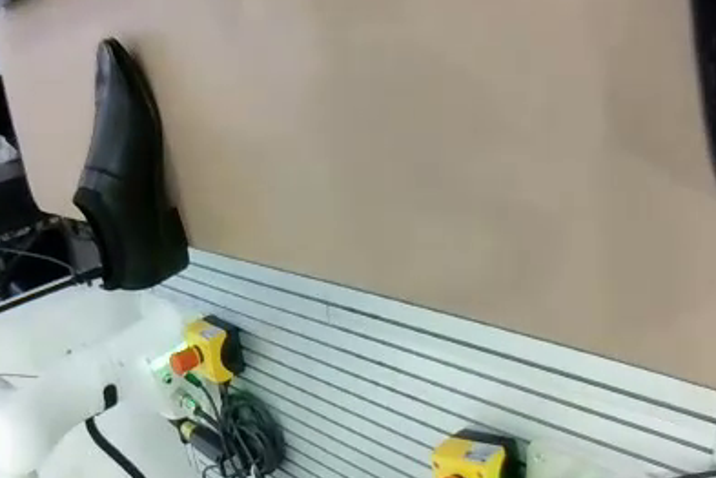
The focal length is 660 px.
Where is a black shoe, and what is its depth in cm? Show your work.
Location: (121, 197)
Endpoints: (82, 173), (162, 156)
Apparent span = sqrt((162 - 82)^2 + (173 - 156)^2) = 82 px
True span ≈ 8.8 cm
Depth = focal length * true span / apparent span = 660 * 8.8 / 82 = 70.8 cm
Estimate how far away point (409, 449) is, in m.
0.791
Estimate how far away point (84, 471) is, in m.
1.541
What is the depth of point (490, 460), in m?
0.625
